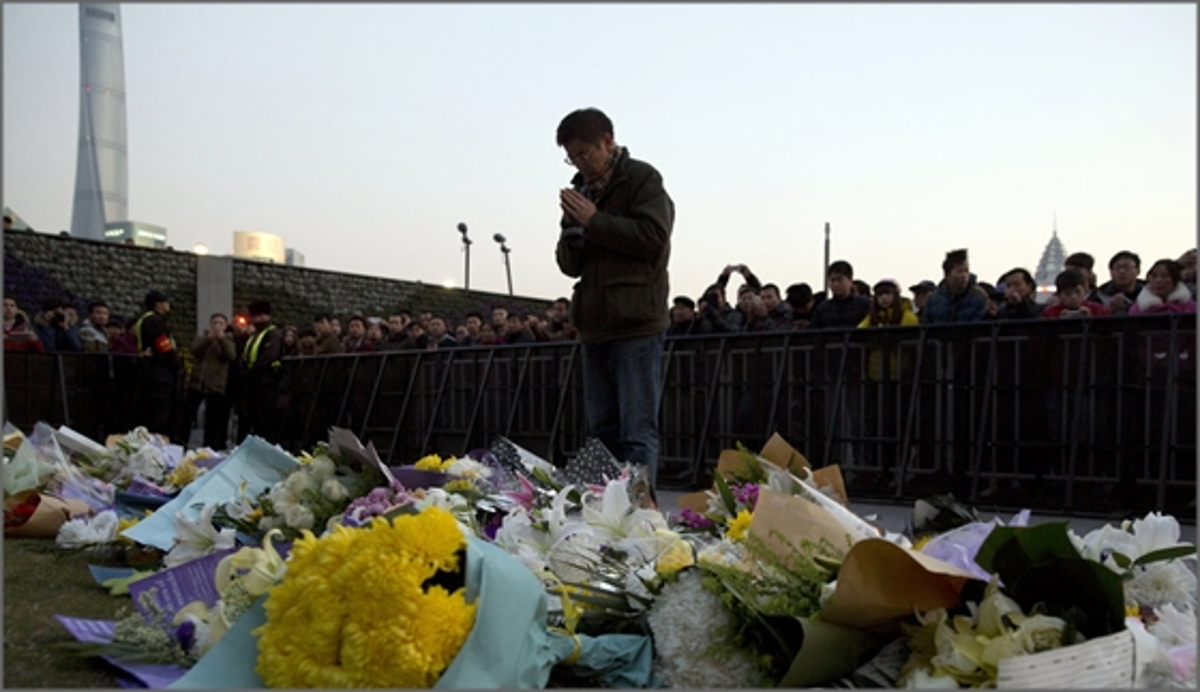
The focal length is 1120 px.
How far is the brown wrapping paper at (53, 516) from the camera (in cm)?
460.2
